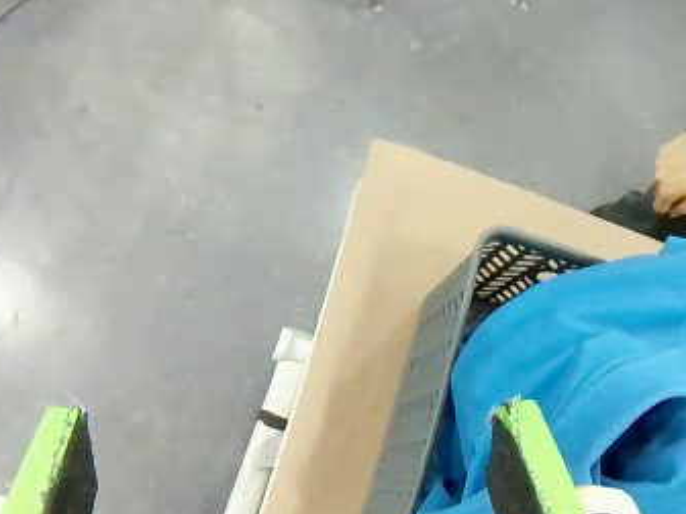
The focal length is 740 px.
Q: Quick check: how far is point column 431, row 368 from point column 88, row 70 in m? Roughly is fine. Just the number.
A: 1.3
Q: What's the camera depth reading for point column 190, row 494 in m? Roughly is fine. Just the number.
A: 1.3
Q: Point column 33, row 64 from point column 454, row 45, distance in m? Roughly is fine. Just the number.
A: 1.0
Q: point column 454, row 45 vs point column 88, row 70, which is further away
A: point column 454, row 45
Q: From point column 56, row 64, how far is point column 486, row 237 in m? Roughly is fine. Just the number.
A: 1.3
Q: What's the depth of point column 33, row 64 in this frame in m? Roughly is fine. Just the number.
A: 1.5
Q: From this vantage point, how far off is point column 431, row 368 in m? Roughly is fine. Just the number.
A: 0.5
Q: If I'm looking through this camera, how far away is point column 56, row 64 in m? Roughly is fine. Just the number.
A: 1.5
